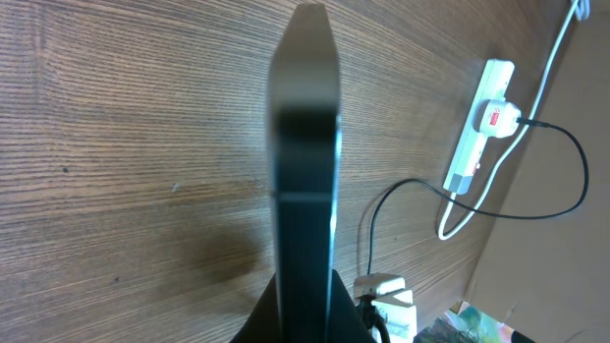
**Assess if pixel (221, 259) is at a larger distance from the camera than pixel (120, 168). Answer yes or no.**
yes

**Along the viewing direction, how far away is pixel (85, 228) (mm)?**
182

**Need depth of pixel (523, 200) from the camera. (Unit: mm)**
785

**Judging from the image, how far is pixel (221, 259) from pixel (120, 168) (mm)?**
110

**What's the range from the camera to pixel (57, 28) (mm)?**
146

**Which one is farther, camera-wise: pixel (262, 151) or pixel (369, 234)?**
pixel (369, 234)

